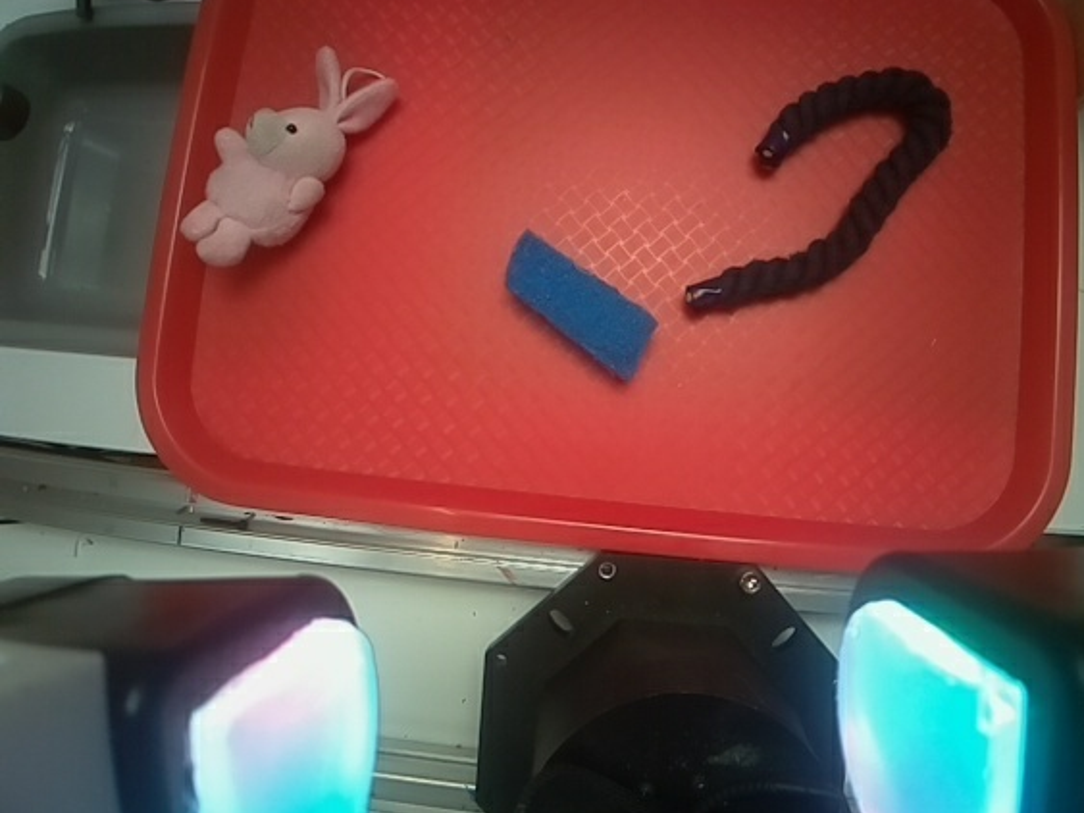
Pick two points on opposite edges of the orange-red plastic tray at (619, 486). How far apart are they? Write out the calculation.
True size ≈ 42.3 cm
Edge pixels: (164, 210), (1073, 249)
Apparent size = sqrt((1073 - 164)^2 + (249 - 210)^2) = 910 px
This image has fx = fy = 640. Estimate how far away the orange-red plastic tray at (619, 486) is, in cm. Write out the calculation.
Distance from the camera = focal length * true size / apparent size = 640 * 42.3 / 910 = 29.7 cm
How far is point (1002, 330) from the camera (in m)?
0.290
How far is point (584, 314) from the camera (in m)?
0.280
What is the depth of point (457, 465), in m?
0.290
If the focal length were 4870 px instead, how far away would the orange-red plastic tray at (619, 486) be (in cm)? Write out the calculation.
Distance from the camera = focal length * true size / apparent size = 4870 * 42.3 / 910 = 226.4 cm
